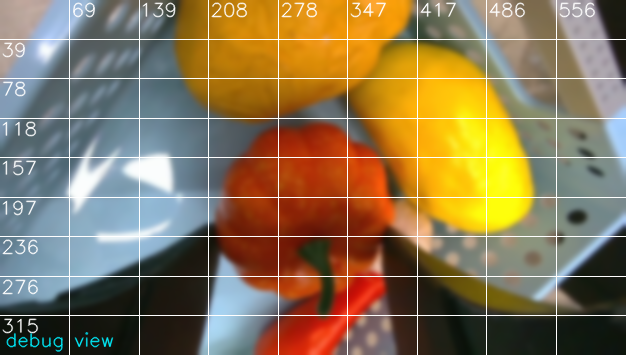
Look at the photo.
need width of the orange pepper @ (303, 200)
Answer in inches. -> 2.9 inches
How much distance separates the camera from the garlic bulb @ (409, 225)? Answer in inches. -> 6.7 inches
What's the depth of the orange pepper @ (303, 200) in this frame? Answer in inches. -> 4.7 inches
